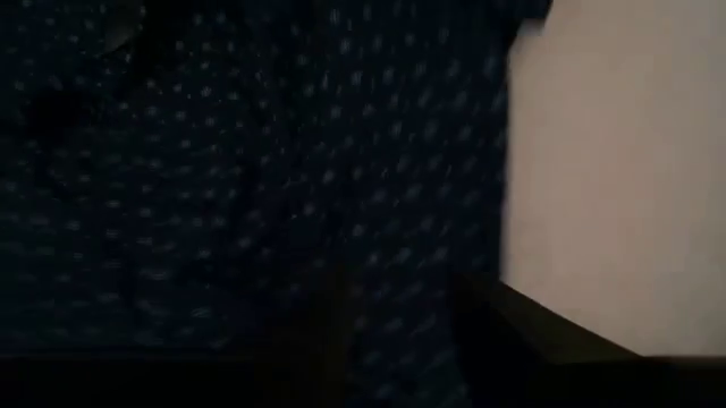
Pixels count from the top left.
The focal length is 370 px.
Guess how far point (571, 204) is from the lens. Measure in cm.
Looking through the camera, point (571, 204) is about 18.0 cm away.
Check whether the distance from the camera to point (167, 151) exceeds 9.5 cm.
Yes
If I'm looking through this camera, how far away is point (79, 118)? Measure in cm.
Seen from the camera, point (79, 118) lies at a depth of 22.6 cm.
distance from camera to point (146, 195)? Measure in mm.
The distance between the lens and point (146, 195) is 220 mm.
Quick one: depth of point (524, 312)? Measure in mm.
Point (524, 312) has a depth from the camera of 70 mm.
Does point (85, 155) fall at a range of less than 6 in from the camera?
No
